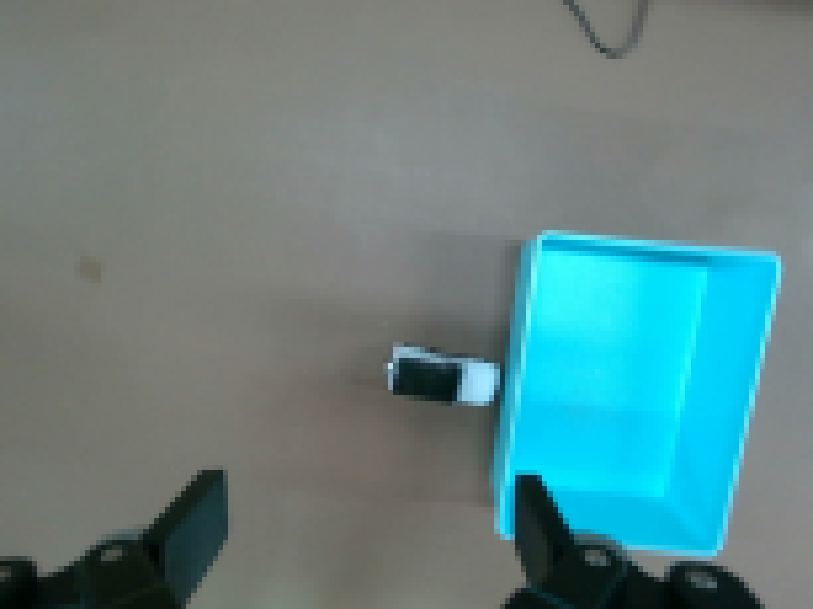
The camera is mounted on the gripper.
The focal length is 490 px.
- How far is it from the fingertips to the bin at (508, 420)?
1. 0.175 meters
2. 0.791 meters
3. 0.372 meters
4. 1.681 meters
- 3
